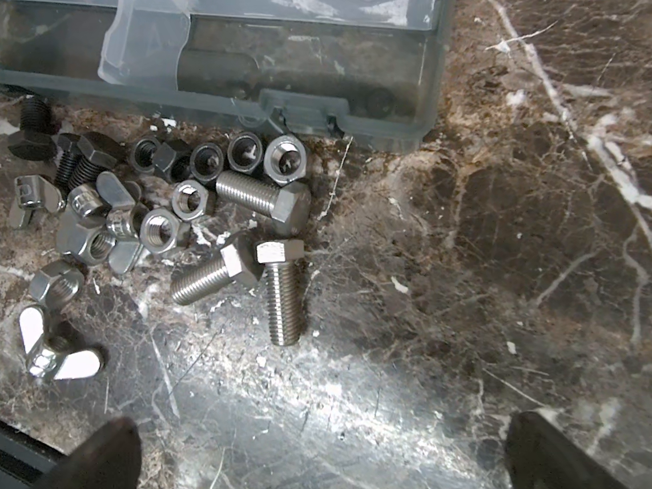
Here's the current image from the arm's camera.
**Question:** If someone looks at this photo as it is, which side, left or right, should they search for the grey organizer box @ (193,71)?
**Answer:** Left.

**Question:** Is the grey organizer box @ (193,71) neither left of the centre nor in the exact middle of the photo?
**Answer:** No.

